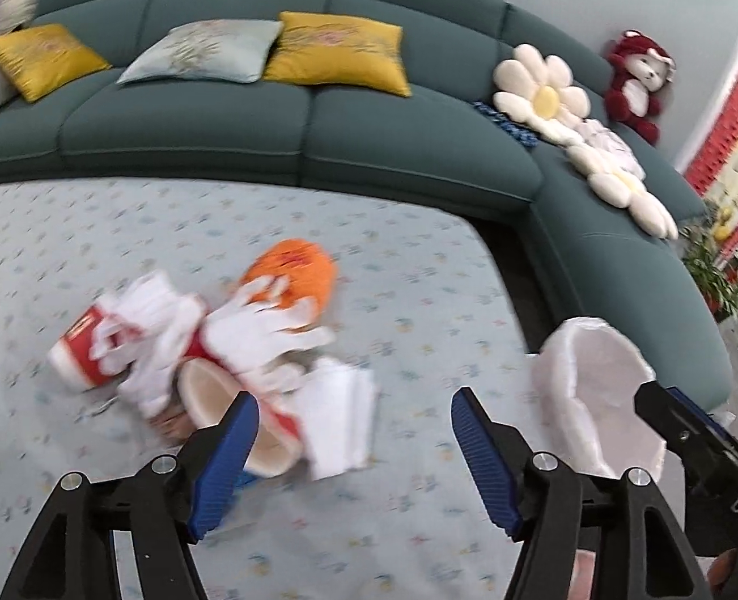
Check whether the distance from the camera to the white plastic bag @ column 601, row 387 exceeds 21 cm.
yes
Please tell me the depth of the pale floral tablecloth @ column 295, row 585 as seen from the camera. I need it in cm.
19.2
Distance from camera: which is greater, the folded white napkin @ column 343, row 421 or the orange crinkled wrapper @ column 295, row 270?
orange crinkled wrapper
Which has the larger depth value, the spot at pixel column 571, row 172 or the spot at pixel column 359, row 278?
spot at pixel column 571, row 172
